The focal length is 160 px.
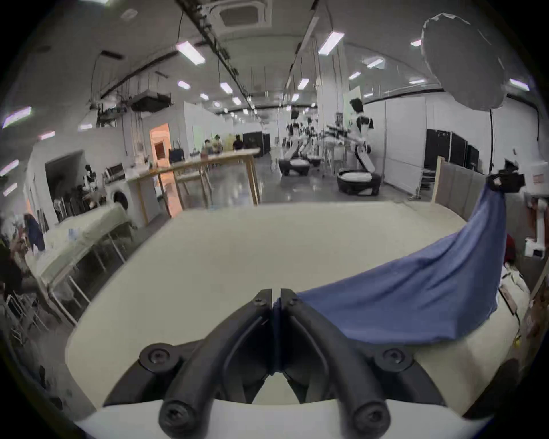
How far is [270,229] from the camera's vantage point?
2.474 ft

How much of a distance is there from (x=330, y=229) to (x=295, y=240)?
185 mm

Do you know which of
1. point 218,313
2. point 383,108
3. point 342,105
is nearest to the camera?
point 218,313

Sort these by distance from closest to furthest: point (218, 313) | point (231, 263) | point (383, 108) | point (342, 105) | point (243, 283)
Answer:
point (218, 313) → point (243, 283) → point (231, 263) → point (383, 108) → point (342, 105)

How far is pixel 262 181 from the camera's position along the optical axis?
11.719 ft

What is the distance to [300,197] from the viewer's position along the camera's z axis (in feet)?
8.05

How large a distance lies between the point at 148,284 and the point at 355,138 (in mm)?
2558

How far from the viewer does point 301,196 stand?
8.125ft

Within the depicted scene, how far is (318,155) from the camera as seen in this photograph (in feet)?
14.96

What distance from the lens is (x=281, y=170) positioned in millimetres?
3567

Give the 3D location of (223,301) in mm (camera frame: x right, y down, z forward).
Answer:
(-145, 229, 406)

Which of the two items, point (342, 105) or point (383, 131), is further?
point (342, 105)

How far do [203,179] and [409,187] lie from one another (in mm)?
3689

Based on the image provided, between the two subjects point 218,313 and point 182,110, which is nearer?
point 218,313

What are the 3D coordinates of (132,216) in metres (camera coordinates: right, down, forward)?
(-2.010, -0.049, 1.723)

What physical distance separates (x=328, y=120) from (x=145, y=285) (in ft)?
19.91

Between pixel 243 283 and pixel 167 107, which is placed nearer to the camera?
pixel 243 283

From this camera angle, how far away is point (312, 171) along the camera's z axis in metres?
4.03

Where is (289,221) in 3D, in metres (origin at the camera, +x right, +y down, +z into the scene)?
(0.074, 0.007, 0.801)

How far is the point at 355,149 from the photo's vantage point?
216.9cm

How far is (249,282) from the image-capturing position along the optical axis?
470mm

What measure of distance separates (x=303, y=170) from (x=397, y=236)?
3189 millimetres

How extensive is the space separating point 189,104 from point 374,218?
762.5 centimetres
